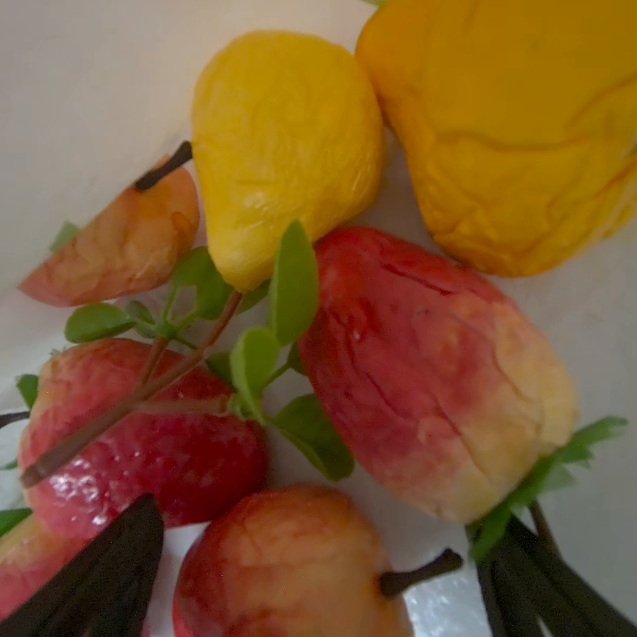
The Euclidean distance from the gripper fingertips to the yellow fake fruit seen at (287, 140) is 87 millimetres.
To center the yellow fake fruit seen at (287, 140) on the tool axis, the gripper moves 5 millimetres to the left and 83 millimetres up.
